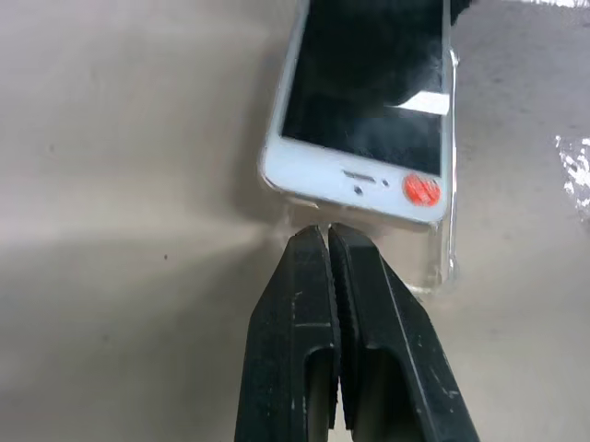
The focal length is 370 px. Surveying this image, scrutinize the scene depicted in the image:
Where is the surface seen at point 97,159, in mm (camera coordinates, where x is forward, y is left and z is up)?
(119, 65, 21)

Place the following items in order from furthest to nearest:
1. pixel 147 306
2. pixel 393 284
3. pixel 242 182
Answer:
pixel 242 182 → pixel 147 306 → pixel 393 284

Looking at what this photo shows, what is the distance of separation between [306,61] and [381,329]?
0.09 meters

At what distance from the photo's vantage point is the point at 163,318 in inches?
4.03

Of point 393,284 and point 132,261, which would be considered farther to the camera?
point 132,261

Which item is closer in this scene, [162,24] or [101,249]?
[101,249]

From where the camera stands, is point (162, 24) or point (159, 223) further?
point (162, 24)

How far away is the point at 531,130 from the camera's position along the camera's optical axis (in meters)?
0.16

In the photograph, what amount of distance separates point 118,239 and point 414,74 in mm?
110

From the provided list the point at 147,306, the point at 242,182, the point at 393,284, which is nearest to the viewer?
the point at 393,284

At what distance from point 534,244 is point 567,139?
0.06 metres

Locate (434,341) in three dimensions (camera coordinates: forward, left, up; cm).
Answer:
(6.1, -2.4, -2.0)

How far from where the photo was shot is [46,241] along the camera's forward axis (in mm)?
106

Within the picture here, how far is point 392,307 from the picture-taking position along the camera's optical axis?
0.07 metres

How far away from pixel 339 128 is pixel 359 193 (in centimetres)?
2.2

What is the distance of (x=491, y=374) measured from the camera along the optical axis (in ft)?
0.36

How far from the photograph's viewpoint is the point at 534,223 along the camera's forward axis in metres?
0.14

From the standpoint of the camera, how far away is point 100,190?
115 millimetres

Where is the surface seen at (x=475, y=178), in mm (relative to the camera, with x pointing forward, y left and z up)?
(144, -72, 18)

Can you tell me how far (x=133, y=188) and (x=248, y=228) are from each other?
0.131ft

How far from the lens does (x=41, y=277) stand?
0.10 m

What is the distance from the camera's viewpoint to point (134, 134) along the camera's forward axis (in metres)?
0.13

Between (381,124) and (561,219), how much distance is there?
0.09 meters
